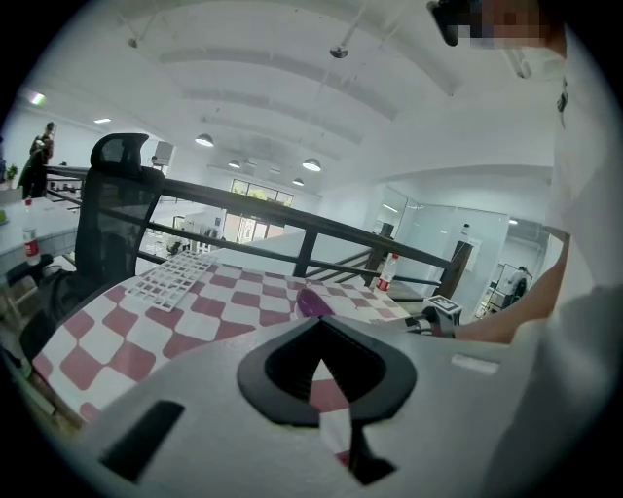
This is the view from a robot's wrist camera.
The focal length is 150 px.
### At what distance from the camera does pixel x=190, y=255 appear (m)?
0.525 m

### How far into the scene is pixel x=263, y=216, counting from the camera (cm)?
65.0 cm

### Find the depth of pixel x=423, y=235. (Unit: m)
3.657 m

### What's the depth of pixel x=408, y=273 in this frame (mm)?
3806 mm

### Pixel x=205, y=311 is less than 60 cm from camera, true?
Yes

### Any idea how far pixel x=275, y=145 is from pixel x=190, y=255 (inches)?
218.4 in

